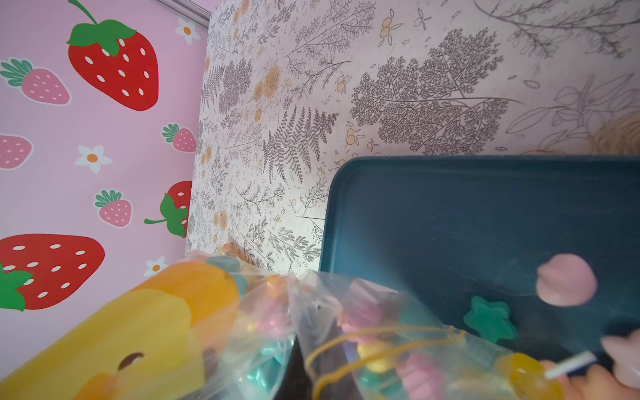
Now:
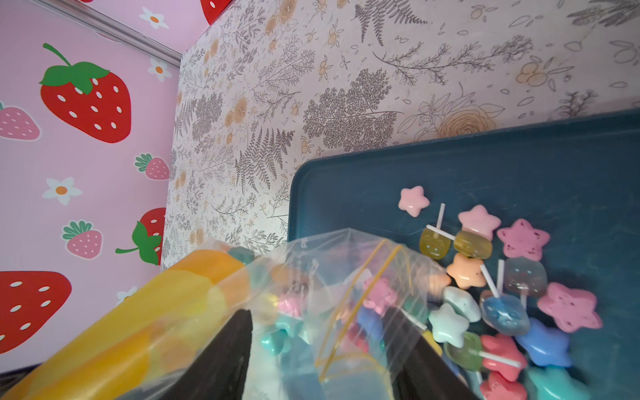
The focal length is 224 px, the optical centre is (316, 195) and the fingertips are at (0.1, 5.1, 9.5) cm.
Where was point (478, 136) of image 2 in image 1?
out of view
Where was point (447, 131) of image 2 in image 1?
[615, 141]
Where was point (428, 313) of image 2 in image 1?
out of view
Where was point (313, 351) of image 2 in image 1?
out of view
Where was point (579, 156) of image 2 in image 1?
out of view
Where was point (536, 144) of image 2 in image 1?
out of view
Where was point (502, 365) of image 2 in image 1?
out of view
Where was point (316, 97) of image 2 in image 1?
[373, 70]
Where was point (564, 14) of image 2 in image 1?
out of view
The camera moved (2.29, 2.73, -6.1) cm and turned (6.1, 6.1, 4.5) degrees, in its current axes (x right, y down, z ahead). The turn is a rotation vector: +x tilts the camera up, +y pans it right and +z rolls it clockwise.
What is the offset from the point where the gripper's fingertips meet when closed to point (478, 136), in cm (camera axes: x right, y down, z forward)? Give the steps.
In image 1: out of view, so can't triangulate
Estimated depth ≈ 16.4 cm
Right of the camera ≈ 11.9 cm
Down from the camera ≈ -4.1 cm
From the fingertips = (right, down, depth) - fingertips = (11.9, -4.1, 16.4) - (0.1, 5.1, 9.5) = (11.8, -9.2, 6.9) cm
Between the fingers? no
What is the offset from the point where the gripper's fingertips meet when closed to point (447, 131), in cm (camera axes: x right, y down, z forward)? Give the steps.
In image 1: (615, 141)
Lens distortion: small
With the camera's turn undone = (615, 141) rotated by (-6.1, -6.1, -4.5) degrees = (548, 151)
Disparity in x = 548 - 447 = 101 px
Pixels from centre = 548 - 316 = 232 px
Depth = (focal length * move right - pixels from centre * move ahead) / disparity = (224 * 2.29 - 232 * (-6.1)) / 101 = (512.96 - (-1415.2)) / 101 = 1928.16 / 101 = 19.1 cm
Right of the camera ≈ 11.2 cm
Down from the camera ≈ -5.1 cm
From the fingertips = (right, down, depth) - fingertips = (11.2, -5.1, 19.1) - (0.1, 5.1, 9.5) = (11.1, -10.2, 9.6) cm
Between the fingers? no
